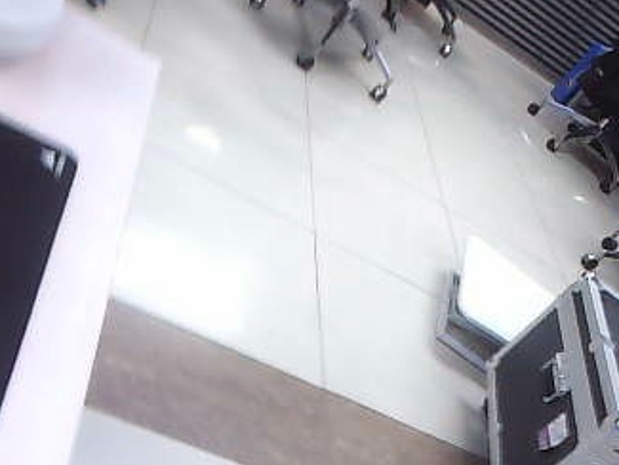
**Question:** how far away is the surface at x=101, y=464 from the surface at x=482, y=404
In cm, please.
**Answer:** roughly 121.5 cm

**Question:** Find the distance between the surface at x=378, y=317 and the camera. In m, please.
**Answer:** roughly 2.432 m

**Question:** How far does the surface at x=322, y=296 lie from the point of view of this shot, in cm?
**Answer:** roughly 234.3 cm

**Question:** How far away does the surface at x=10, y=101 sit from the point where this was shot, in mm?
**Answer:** roughly 779 mm

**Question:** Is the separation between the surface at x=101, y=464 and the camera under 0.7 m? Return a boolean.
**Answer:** false

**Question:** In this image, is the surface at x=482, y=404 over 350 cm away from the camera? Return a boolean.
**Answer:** false

